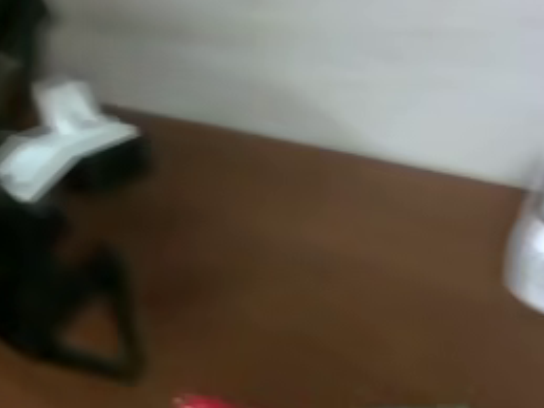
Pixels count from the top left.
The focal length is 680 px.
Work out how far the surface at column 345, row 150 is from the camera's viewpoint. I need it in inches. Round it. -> 32 in
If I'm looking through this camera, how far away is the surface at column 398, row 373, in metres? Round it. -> 0.55 m
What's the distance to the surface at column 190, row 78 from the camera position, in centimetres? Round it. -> 89 cm
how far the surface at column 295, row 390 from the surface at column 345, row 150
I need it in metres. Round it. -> 0.33 m
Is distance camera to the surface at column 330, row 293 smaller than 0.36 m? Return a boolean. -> False
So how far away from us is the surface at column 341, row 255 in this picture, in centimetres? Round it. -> 67 cm
